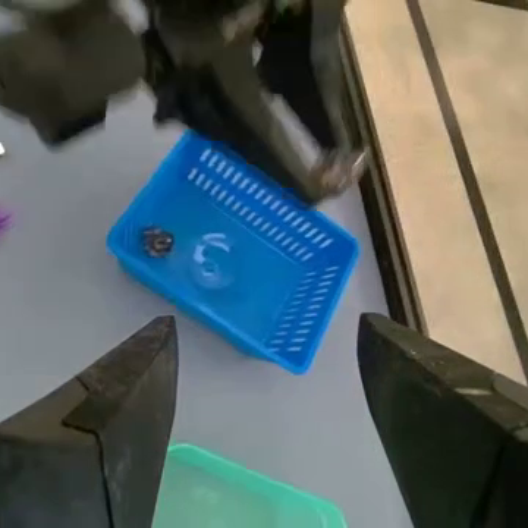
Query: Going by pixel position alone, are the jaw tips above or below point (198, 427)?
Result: Above
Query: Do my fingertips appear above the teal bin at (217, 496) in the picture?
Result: Yep
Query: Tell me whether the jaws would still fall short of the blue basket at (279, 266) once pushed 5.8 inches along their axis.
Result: Yep
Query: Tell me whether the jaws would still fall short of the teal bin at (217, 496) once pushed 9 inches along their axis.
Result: Nope
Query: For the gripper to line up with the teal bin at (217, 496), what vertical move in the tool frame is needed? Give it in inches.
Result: Down: 7.9 inches
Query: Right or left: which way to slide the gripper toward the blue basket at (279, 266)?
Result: Right
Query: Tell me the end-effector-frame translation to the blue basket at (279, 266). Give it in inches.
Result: Right: 1.4 inches / down: 3.2 inches / forward: 10.4 inches
